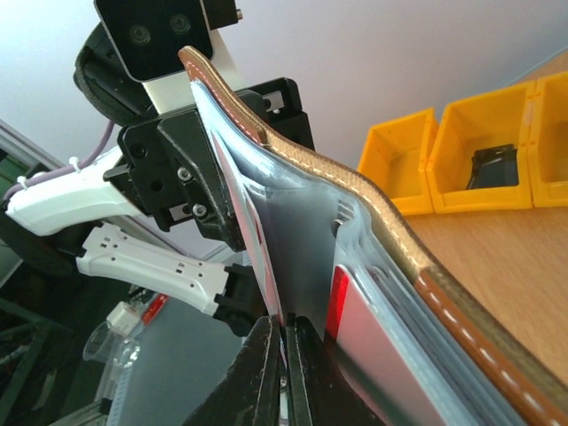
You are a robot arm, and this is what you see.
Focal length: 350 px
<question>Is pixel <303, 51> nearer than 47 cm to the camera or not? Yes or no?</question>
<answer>No.</answer>
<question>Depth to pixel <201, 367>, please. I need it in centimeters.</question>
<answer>65.2 cm.</answer>
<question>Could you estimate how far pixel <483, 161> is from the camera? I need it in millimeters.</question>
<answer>535 mm.</answer>
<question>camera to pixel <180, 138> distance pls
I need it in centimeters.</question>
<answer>15.6 cm.</answer>
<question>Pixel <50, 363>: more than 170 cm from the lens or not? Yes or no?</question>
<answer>Yes.</answer>
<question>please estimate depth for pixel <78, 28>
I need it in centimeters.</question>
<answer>55.7 cm.</answer>
